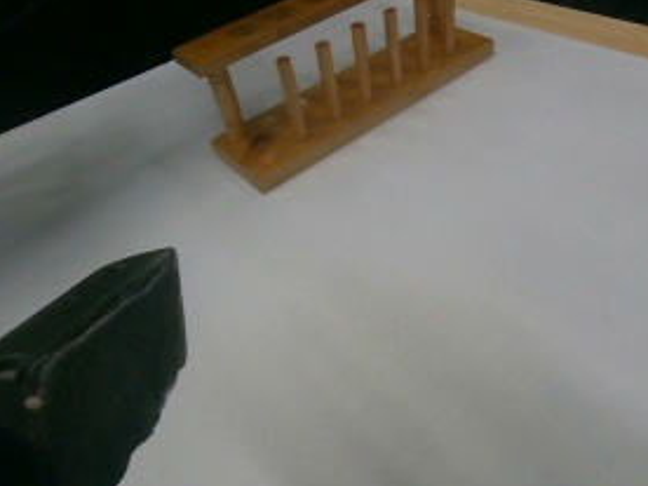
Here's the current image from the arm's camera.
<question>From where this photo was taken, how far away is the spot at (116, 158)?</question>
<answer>~41.9cm</answer>
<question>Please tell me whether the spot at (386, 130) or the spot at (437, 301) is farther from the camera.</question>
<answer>The spot at (386, 130)</answer>
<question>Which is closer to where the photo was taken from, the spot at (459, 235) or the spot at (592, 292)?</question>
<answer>The spot at (592, 292)</answer>
